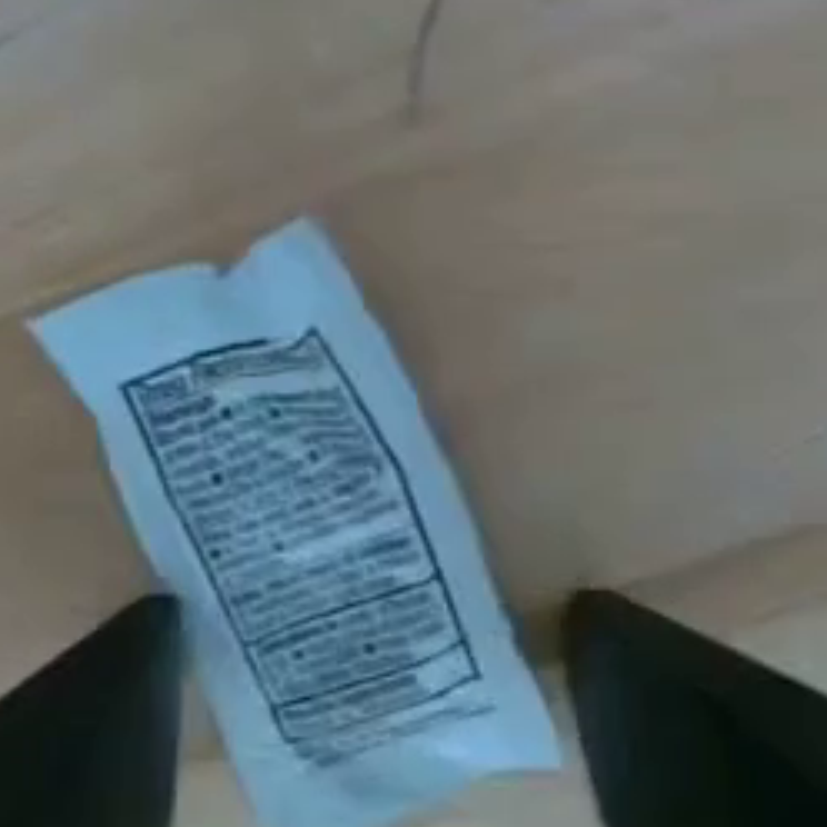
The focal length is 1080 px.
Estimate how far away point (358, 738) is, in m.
0.11
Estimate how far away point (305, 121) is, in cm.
9.1
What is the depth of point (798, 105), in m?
0.09
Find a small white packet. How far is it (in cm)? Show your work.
Location: (231, 368)
Edge pixels: (181, 596), (447, 472)
Size in pixels = √((447 − 181)² + (596 − 472)²) = 293 px
True size ≈ 2.8 cm
Distance = focal length × true size ÷ size in pixels = 1080 × 2.8 ÷ 293 = 10.3 cm
